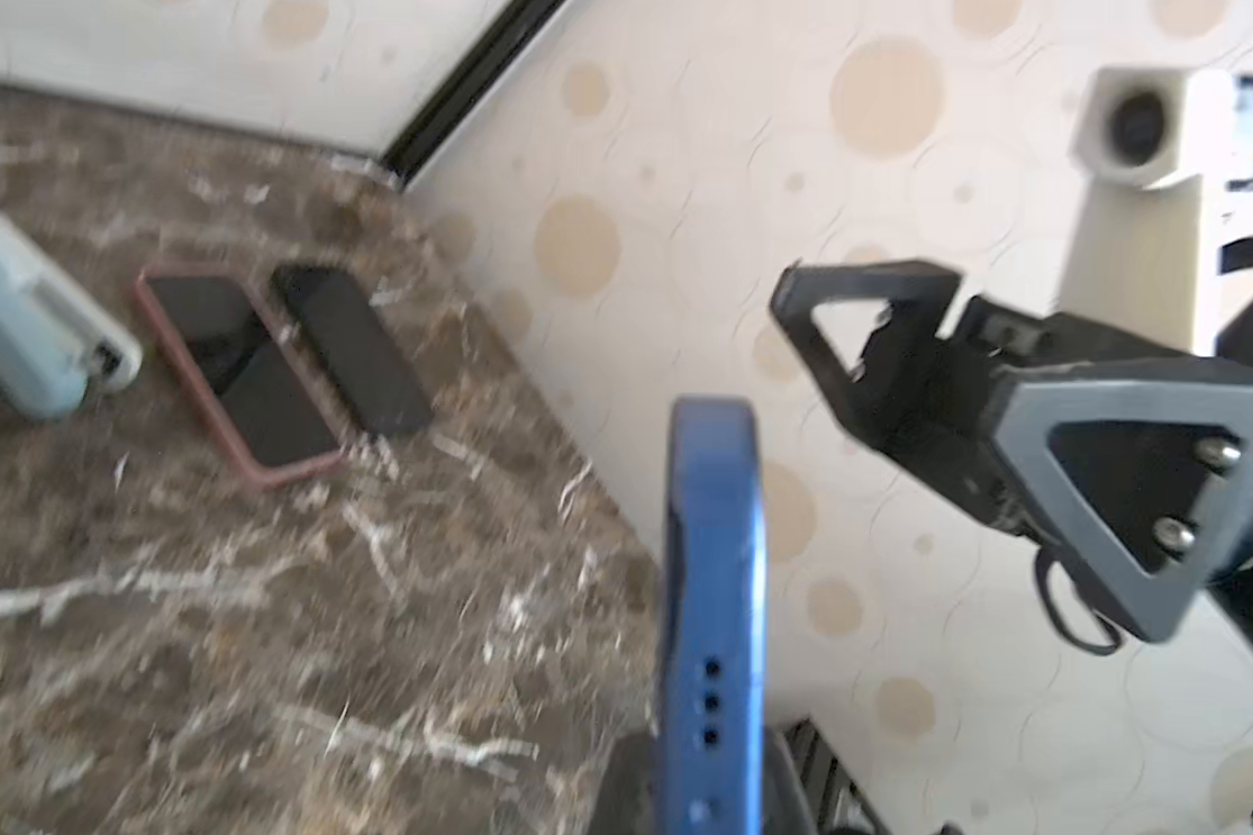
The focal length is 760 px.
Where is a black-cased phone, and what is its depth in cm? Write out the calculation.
Position in the image: (353, 345)
Opposite edges: (303, 265), (408, 433)
Size in pixels = √((408 - 303)² + (433 - 265)²) = 198 px
Actual size ≈ 14.7 cm
Distance = focal length · actual size / size in pixels = 760 · 14.7 / 198 = 56.4 cm
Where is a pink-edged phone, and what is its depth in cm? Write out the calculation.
Position in the image: (241, 373)
Opposite edges: (174, 265), (302, 477)
Size in pixels = √((302 - 174)² + (477 - 265)²) = 248 px
Actual size ≈ 15.6 cm
Distance = focal length · actual size / size in pixels = 760 · 15.6 / 248 = 47.8 cm
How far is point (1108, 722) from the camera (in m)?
0.70
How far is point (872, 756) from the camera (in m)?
0.77
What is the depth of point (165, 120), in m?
0.58
